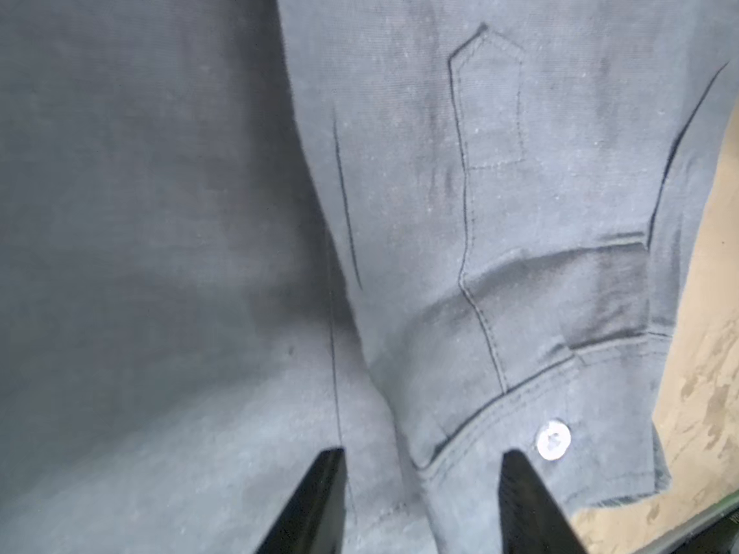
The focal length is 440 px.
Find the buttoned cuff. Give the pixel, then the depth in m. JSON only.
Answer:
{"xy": [553, 440], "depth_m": 0.141}

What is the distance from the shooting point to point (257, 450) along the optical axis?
0.440 ft

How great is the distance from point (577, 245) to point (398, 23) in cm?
8.9

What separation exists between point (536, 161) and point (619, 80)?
38 millimetres

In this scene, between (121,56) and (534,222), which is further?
(534,222)

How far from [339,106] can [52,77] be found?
54 mm

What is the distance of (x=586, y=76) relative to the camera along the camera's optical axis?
0.118 m

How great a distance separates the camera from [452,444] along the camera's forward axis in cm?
12.4

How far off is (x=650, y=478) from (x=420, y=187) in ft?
0.513

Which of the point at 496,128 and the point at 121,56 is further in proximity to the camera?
the point at 496,128

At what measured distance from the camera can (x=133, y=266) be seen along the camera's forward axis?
0.105 metres

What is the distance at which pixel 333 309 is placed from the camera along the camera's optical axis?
0.128 meters

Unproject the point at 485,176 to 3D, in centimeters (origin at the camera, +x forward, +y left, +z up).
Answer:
(11.4, -3.2, 2.6)

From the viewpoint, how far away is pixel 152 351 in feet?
0.371

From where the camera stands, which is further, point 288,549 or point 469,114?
point 469,114

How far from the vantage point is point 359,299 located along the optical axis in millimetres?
110

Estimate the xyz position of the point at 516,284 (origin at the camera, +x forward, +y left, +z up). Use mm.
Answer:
(128, -45, -2)

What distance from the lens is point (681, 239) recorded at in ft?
0.514
